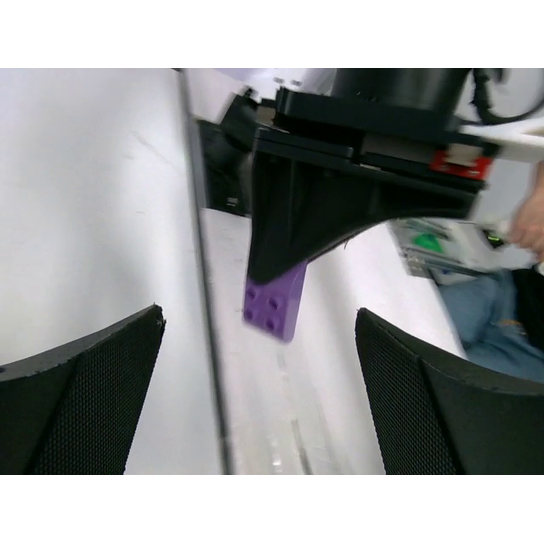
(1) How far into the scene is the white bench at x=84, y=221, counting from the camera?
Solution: Approximately 38.1 centimeters.
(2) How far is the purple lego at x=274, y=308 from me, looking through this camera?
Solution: The camera is 19.4 centimeters from the purple lego at x=274, y=308.
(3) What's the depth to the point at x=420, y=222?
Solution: Estimated at 90.9 centimeters.
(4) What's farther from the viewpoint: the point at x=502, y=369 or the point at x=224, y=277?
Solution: It's the point at x=502, y=369.
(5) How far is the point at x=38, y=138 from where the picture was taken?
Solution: Somewhere near 39.8 centimeters.
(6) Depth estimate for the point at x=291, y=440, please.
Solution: I'd estimate 39.3 centimeters.
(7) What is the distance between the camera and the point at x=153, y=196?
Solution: Roughly 45.3 centimeters from the viewpoint.
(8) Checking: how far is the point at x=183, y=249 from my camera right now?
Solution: Somewhere near 44.1 centimeters.
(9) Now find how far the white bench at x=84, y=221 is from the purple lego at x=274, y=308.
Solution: About 29.7 centimeters apart.
